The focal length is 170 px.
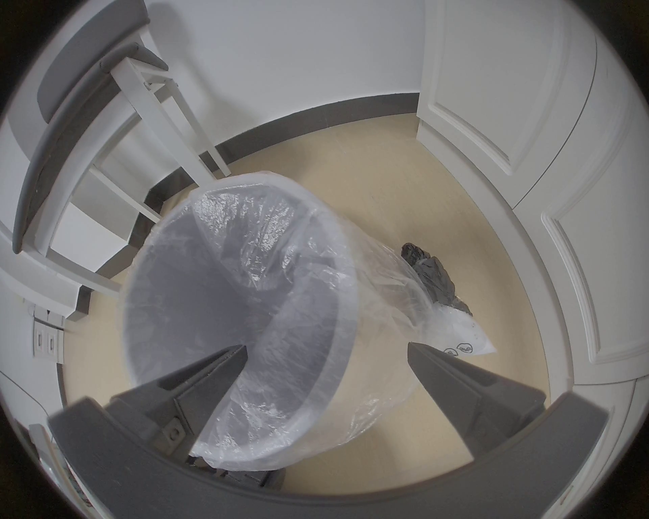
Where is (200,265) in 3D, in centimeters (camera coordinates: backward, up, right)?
(-19.1, -0.6, -15.6)

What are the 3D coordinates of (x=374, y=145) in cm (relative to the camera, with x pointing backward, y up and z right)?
(-50.1, 38.1, 16.6)

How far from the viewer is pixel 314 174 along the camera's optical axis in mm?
483

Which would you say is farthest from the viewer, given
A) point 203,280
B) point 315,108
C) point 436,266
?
point 315,108

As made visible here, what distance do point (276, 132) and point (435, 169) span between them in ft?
1.855

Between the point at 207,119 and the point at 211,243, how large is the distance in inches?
23.27

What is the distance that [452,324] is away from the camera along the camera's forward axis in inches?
8.52

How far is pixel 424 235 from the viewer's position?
35.2 centimetres

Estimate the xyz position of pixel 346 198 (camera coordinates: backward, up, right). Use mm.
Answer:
(-425, 157, 55)

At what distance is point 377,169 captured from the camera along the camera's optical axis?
1.482 feet

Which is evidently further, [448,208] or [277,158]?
[277,158]

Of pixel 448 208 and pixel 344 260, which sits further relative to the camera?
pixel 448 208

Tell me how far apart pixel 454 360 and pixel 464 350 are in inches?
8.78

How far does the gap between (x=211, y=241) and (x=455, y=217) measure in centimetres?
48.7

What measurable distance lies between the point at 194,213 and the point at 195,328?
0.463ft

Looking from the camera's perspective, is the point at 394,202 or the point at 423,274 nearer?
the point at 423,274

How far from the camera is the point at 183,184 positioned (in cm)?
59.4

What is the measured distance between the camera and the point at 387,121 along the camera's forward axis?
0.558m

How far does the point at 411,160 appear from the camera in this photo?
45.0 cm

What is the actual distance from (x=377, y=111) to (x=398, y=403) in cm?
91.4

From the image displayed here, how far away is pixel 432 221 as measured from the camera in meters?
0.362

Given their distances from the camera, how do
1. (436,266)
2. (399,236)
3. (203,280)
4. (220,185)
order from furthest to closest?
1. (399,236)
2. (436,266)
3. (203,280)
4. (220,185)

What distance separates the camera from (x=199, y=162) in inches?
7.91
